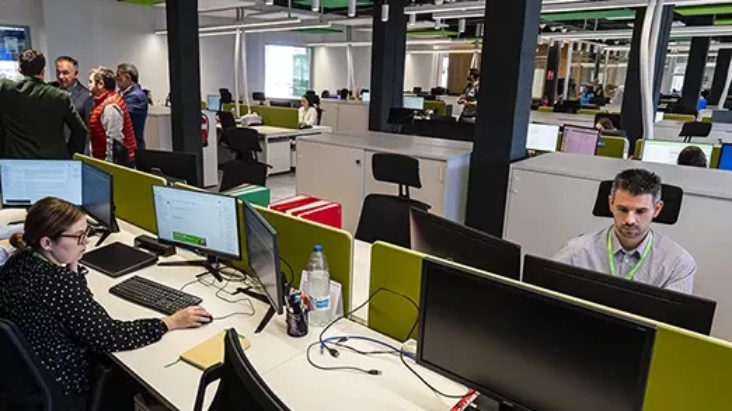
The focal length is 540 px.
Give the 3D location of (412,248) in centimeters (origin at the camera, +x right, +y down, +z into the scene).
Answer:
(18, 17, 213)

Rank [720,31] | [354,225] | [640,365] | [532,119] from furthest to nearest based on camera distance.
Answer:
[532,119] > [720,31] > [354,225] > [640,365]

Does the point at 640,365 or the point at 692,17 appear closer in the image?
the point at 640,365

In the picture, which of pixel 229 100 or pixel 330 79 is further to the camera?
pixel 330 79

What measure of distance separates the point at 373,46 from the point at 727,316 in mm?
5995

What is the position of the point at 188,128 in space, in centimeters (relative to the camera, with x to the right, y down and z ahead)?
(-192, -82, 577)

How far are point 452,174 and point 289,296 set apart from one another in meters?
2.38

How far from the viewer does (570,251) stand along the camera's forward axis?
7.43 feet

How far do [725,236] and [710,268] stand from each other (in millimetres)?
195

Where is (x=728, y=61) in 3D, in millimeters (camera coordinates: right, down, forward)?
(7842, -3107, 12677)

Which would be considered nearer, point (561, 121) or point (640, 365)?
point (640, 365)

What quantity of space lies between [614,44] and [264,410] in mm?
16148

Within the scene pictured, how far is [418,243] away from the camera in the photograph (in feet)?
6.97

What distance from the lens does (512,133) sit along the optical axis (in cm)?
372

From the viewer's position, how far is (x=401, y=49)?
8.10 m

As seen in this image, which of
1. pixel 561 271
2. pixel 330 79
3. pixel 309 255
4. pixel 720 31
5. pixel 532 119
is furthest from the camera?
pixel 330 79

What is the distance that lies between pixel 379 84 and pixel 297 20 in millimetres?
1746

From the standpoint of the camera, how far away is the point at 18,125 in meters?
3.74

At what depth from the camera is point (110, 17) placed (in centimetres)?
1032

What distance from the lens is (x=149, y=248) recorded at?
2841 millimetres

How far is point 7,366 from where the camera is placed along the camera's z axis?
158 centimetres

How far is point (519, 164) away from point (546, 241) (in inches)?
21.7

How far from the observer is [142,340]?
1821mm
